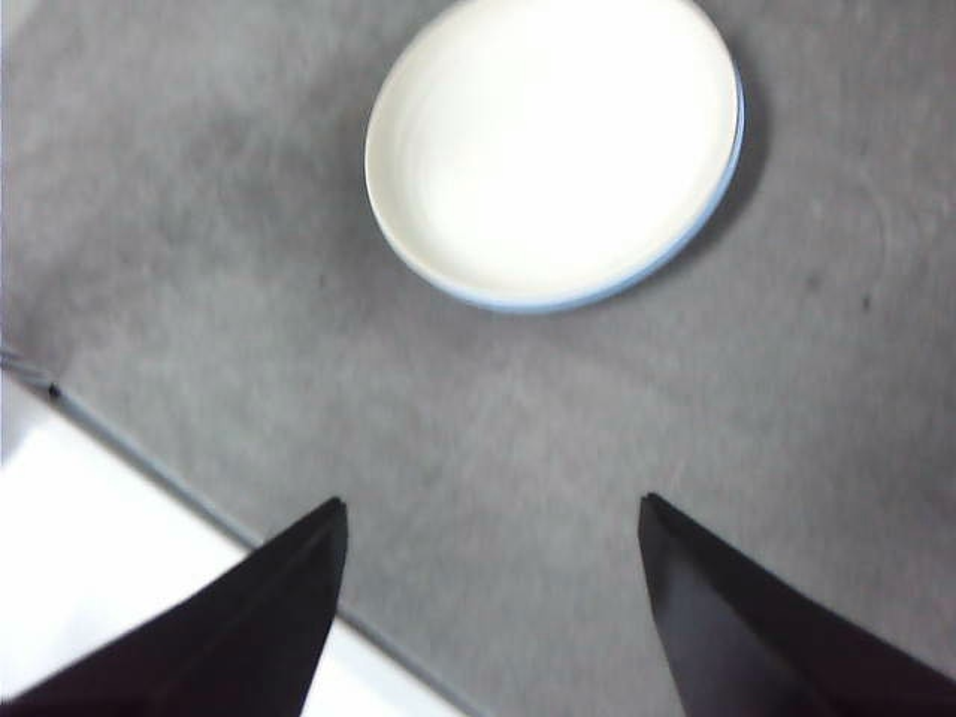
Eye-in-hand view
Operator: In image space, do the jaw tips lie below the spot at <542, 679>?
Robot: no
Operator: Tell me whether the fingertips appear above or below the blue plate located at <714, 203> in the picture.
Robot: below
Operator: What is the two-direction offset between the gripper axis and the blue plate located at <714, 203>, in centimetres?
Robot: 10.7 cm right, 2.3 cm up
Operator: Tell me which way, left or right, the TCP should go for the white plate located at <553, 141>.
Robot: right
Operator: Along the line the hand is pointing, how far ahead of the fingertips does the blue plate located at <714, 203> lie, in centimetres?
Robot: approximately 22.3 cm
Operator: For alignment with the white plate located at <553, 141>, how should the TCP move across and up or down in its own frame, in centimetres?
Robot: 3.6 cm right, 4.7 cm up
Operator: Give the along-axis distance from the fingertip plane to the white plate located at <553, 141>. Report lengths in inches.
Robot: approximately 11.8 in
